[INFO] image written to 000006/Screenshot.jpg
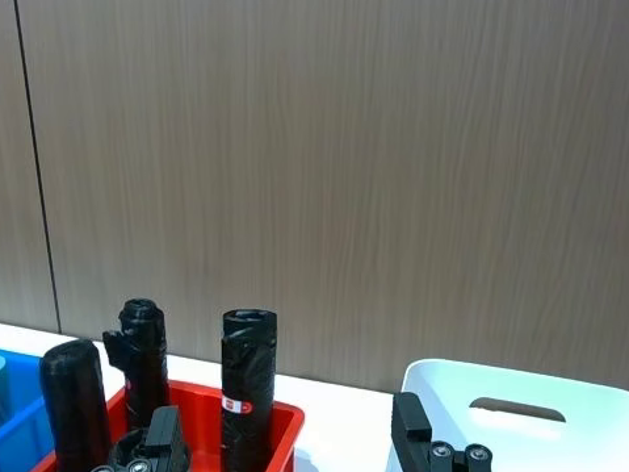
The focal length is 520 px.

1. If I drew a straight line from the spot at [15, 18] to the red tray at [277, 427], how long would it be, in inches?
Roughly 21.8 inches in a straight line.
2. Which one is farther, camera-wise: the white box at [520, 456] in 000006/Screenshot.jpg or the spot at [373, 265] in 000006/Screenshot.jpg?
I'd go with the spot at [373, 265] in 000006/Screenshot.jpg.
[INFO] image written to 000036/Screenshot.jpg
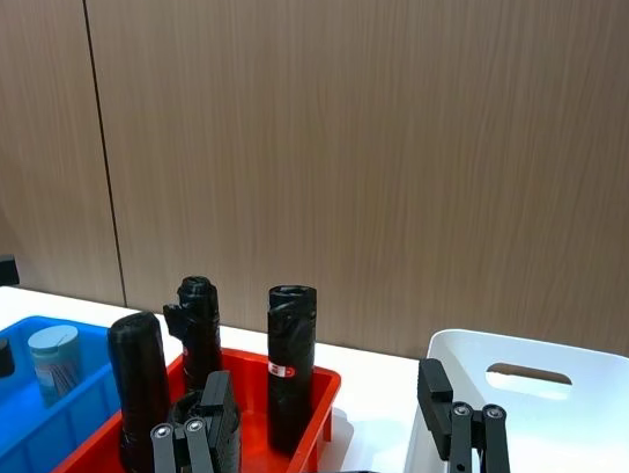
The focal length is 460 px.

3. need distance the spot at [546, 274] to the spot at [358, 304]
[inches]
Roughly 9.2 inches.
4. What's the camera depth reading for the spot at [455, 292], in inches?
I'd estimate 22.5 inches.
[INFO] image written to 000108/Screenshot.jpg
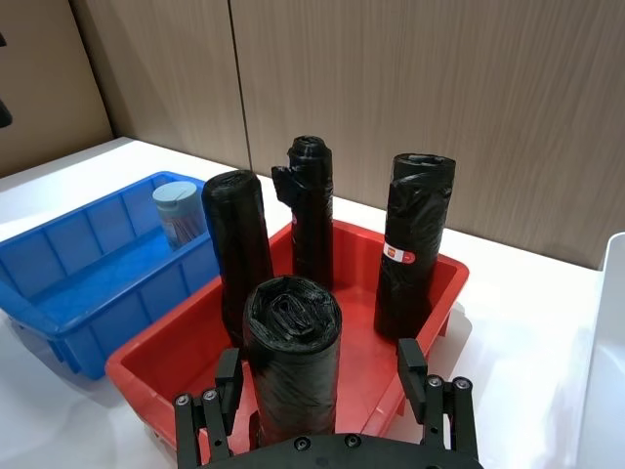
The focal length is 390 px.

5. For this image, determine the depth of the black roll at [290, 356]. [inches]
Around 5.8 inches.
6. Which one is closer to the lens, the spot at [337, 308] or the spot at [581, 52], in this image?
The spot at [337, 308] is closest.
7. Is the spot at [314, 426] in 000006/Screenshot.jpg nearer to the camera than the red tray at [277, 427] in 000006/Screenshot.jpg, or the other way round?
Should be the red tray at [277, 427] in 000006/Screenshot.jpg.
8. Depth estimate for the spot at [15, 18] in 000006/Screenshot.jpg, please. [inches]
Roughly 23.3 inches.
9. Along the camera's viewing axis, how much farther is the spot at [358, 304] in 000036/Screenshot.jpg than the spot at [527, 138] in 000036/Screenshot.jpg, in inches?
That's about 4.8 inches.
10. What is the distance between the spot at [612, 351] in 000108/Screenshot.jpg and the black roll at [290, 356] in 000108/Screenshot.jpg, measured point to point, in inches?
12.8 inches
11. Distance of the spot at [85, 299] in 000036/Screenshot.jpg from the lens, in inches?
The camera is 30.0 inches from the spot at [85, 299] in 000036/Screenshot.jpg.
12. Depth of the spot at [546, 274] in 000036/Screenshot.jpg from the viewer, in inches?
20.9 inches.
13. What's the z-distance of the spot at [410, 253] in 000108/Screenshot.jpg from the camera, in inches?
Approximately 11.8 inches.
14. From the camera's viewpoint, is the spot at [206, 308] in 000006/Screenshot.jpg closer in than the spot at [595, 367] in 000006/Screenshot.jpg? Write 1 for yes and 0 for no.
0
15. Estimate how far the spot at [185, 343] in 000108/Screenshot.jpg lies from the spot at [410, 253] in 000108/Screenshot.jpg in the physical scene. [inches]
7.5 inches
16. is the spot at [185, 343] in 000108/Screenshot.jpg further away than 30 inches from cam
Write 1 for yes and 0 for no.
0
